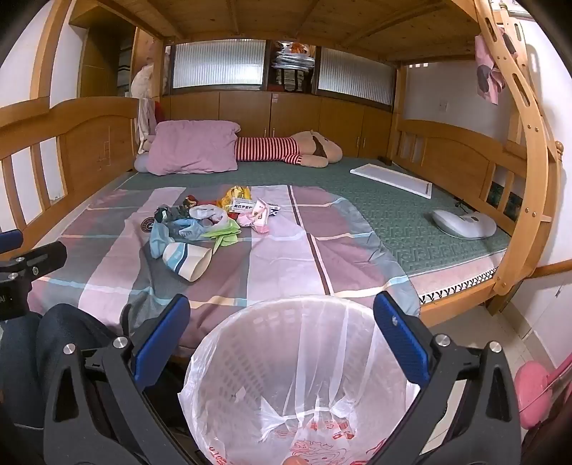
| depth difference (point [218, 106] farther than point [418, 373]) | 130.7 cm |
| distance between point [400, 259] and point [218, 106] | 151.0 cm |
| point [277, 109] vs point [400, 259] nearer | point [400, 259] |
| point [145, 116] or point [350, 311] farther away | point [145, 116] |
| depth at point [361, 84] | 143.7 cm |
